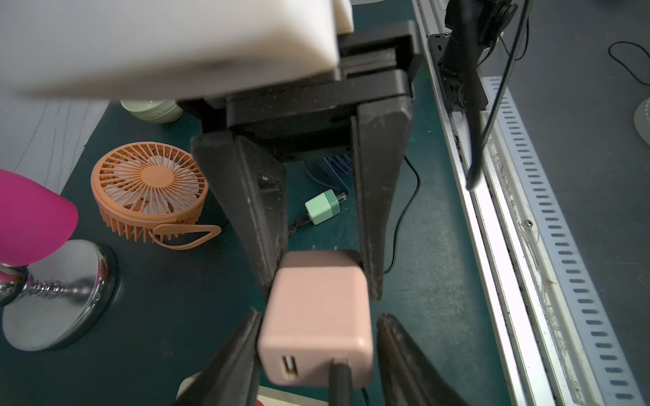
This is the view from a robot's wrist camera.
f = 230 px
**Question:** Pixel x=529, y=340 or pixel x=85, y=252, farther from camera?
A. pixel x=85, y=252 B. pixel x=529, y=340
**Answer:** A

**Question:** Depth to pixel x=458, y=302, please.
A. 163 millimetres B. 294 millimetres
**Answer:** B

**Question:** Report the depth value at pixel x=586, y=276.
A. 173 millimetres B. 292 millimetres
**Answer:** B

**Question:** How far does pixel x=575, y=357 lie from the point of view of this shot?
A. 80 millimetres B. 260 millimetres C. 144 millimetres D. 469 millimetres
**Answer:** B

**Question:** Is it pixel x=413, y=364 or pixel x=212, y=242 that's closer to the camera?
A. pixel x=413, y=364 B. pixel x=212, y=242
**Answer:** A

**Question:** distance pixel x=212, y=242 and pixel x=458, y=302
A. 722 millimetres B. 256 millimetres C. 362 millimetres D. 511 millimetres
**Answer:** C

